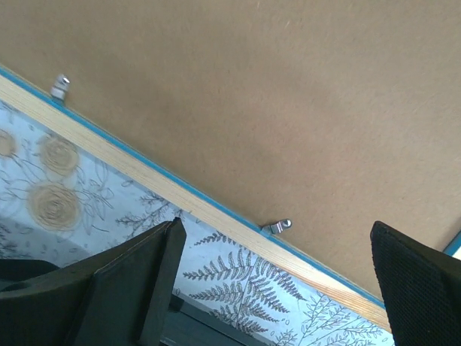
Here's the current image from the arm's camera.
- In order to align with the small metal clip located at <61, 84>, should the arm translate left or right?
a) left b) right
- a) left
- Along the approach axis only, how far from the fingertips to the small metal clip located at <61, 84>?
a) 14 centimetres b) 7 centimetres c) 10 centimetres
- c) 10 centimetres
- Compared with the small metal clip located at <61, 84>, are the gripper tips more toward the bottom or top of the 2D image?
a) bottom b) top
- a) bottom
